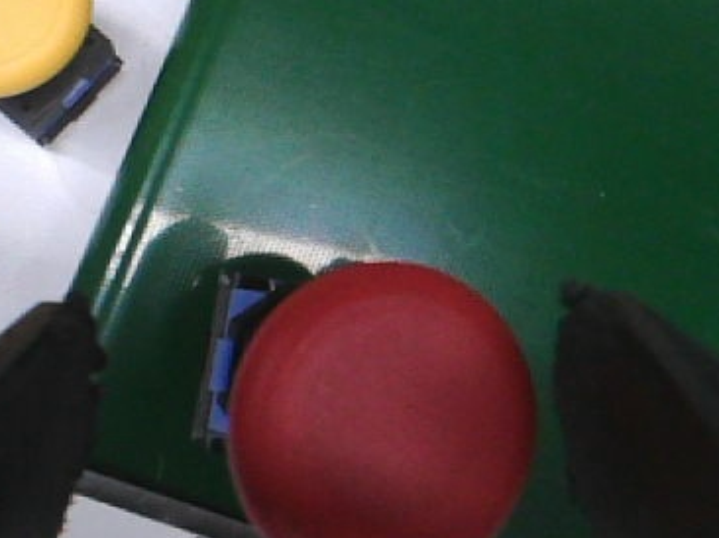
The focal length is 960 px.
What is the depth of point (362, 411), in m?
0.107
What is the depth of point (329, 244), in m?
0.192
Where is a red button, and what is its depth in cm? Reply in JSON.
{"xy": [387, 411], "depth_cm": 10.7}
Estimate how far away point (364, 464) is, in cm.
10.6
